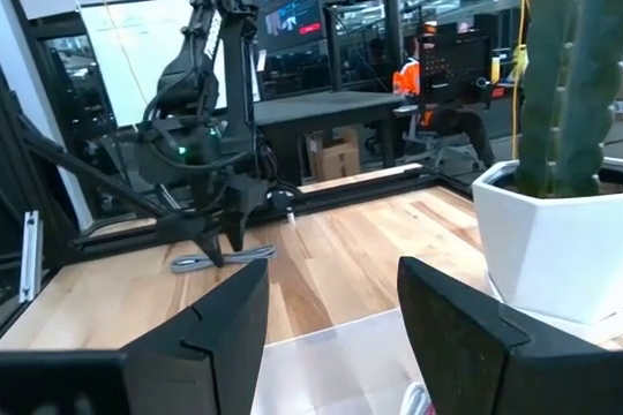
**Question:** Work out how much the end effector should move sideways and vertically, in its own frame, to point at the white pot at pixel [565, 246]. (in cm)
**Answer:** right: 20.3 and down: 7.9

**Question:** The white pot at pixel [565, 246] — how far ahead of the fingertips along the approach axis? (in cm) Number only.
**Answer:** 17.6

